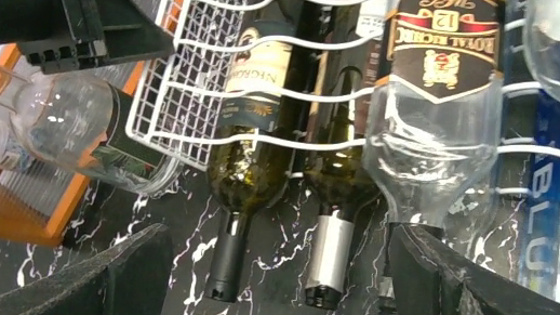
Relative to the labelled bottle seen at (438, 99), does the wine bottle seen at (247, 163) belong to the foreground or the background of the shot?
the background
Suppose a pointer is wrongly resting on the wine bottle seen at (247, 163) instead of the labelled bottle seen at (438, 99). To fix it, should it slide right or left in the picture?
right
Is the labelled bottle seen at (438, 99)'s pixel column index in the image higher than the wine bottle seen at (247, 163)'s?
yes
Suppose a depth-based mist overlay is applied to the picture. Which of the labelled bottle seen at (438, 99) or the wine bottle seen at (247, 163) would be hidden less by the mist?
the labelled bottle
